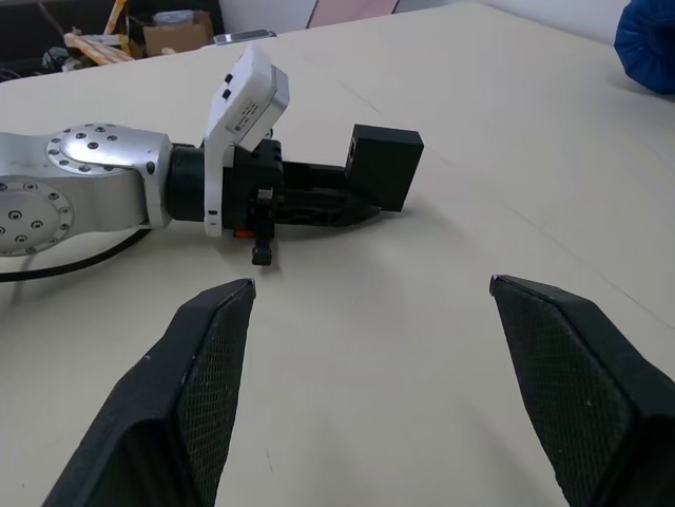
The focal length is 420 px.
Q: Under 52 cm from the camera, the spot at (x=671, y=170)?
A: yes
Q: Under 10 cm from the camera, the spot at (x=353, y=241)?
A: no
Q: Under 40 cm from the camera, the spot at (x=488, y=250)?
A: yes
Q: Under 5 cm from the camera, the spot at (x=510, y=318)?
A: no
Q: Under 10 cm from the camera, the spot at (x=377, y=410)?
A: no
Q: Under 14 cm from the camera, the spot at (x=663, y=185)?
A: no
